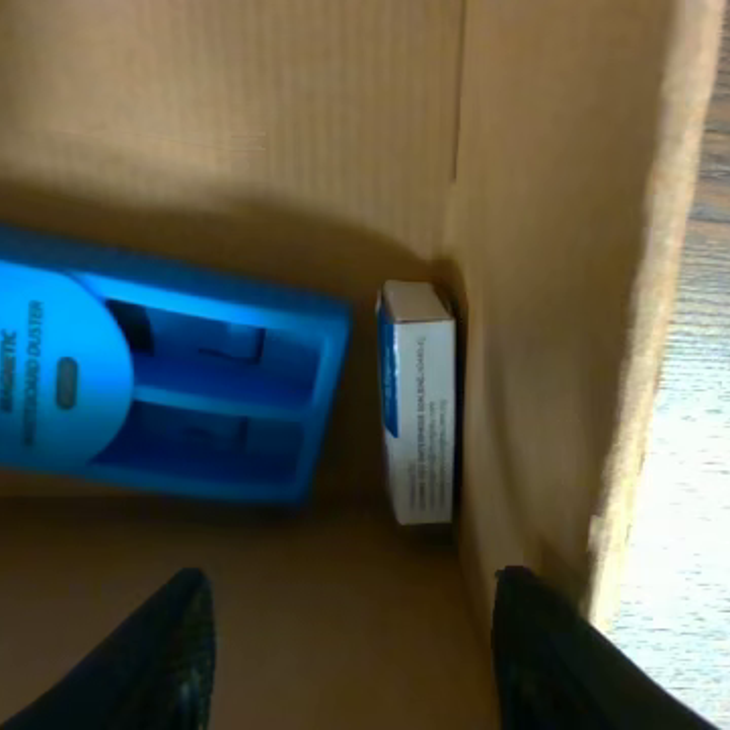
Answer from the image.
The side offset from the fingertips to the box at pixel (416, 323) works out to 1.3 cm right.
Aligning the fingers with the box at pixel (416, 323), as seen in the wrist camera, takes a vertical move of 1.8 cm up.
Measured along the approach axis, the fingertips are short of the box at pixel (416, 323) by 6.1 cm.
